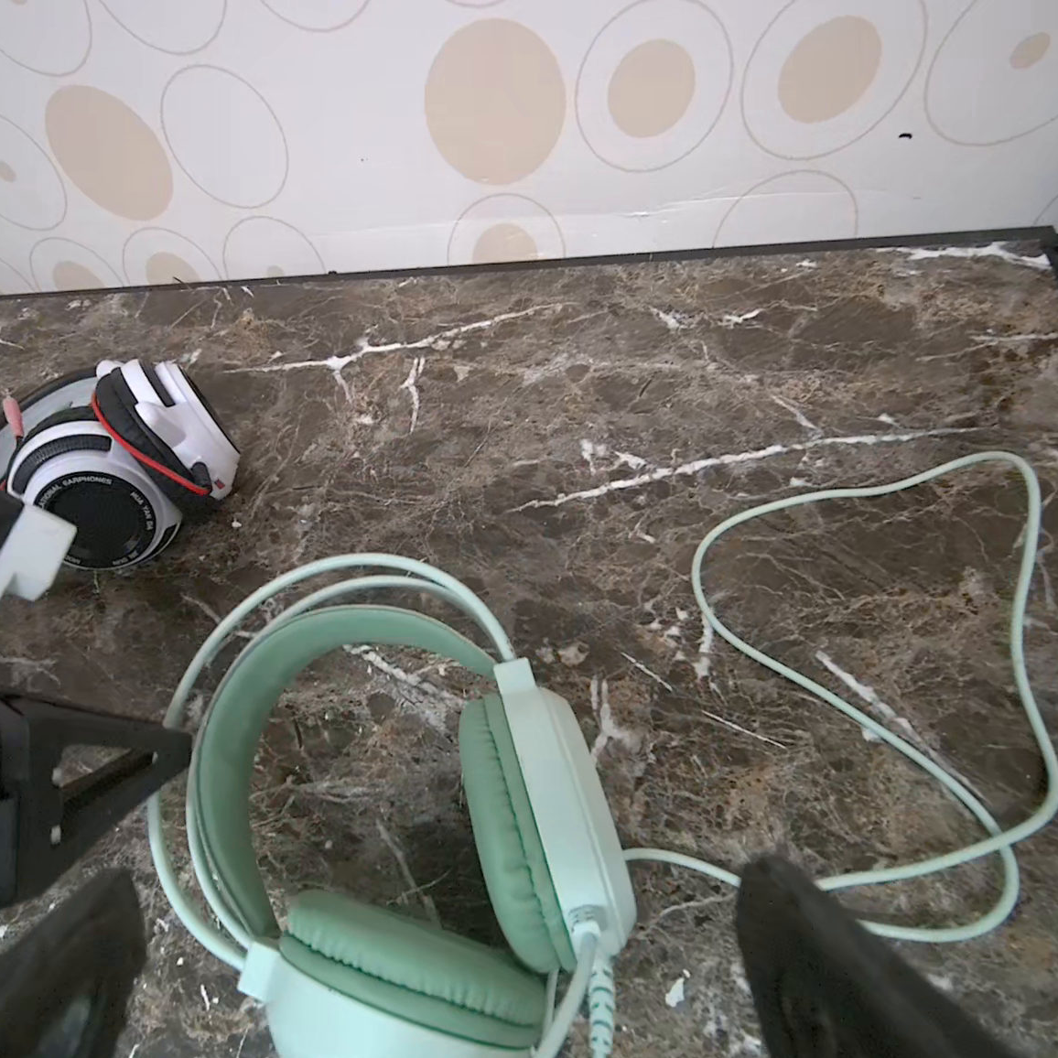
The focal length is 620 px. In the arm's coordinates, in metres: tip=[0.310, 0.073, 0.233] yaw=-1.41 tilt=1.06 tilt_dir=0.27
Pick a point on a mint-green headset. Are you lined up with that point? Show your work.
Mint-green headset: at (411, 1012)
Going straight down, the gripper lands at: (512, 932)
Gap right in the picture ~ -0.034 m
Gap up in the picture ~ -0.020 m
Picture right, in the arm's axes = (cos(yaw), sin(yaw)) = (cos(-1.41), sin(-1.41)) = (0.160, -0.987)
Picture up, in the arm's axes = (-sin(yaw), cos(yaw)) = (0.987, 0.160)
Move = gap right * picture right + gap up * picture up = -0.034 * (0.160, -0.987) + (-0.020) * (0.987, 0.160) = (-0.025, 0.030) m
Target = tip + move = (0.310, 0.073) + (-0.025, 0.030) = (0.285, 0.103) m
Length of the move = sqrt((-0.025)**2 + 0.030**2) = 0.039 m
Lined up (within 0.02 m)? 0.039 >= 0.02, so no
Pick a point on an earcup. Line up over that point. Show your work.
Earcup: at (509, 844)
Going straight down, the gripper lands at: (512, 932)
Gap right in the picture ~ 0.001 m
Gap up in the picture ~ 0.024 m
Picture right, in the arm's axes = (cos(yaw), sin(yaw)) = (cos(-1.41), sin(-1.41)) = (0.160, -0.987)
Picture up, in the arm's axes = (-sin(yaw), cos(yaw)) = (0.987, 0.160)
Move = gap right * picture right + gap up * picture up = 0.001 * (0.160, -0.987) + 0.024 * (0.987, 0.160) = (0.024, 0.003) m
Target = tip + move = (0.310, 0.073) + (0.024, 0.003) = (0.334, 0.076) m
Length of the move = sqrt(0.024**2 + 0.003**2) = 0.024 m
Lined up already (within 0.02 m)? 0.024 >= 0.02, so no
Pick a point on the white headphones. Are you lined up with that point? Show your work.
White headphones: at (124, 455)
Going straight down, the gripper lands at: (512, 932)
Gap right in the picture ~ -0.217 m
Gap up in the picture ~ 0.235 m
Picture right, in the arm's axes = (cos(yaw), sin(yaw)) = (cos(-1.41), sin(-1.41)) = (0.160, -0.987)
Picture up, in the arm's axes = (-sin(yaw), cos(yaw)) = (0.987, 0.160)
Move = gap right * picture right + gap up * picture up = -0.217 * (0.160, -0.987) + 0.235 * (0.987, 0.160) = (0.197, 0.252) m
Target = tip + move = (0.310, 0.073) + (0.197, 0.252) = (0.507, 0.325) m
Length of the move = sqrt(0.197**2 + 0.252**2) = 0.320 m
Lined up (within 0.02 m)? 0.320 >= 0.02, so no
